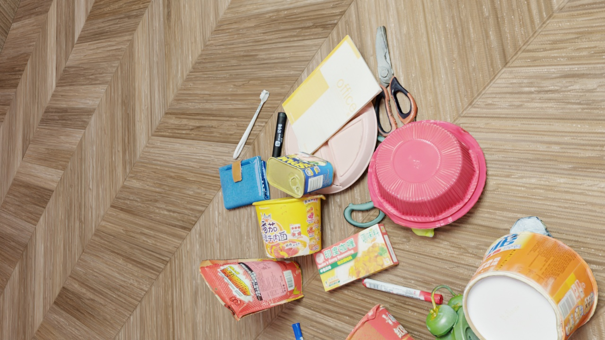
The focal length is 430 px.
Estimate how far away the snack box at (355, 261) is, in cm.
80.9
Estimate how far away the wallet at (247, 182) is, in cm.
100.0
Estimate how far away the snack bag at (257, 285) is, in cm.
83.4
